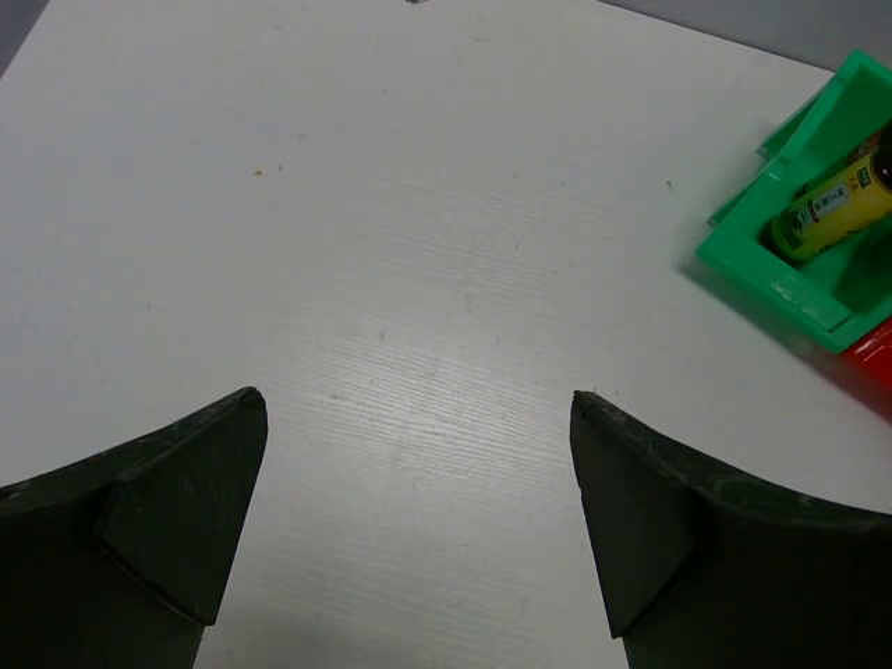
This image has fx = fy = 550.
- Left or right: which way must the jaws travel to line up with the yellow-capped bottle at (853, 198)?
- That's right.
- Would the yellow-capped bottle at (853, 198) remain out ahead of the end effector after it moves 10 cm forward? Return a boolean.
- True
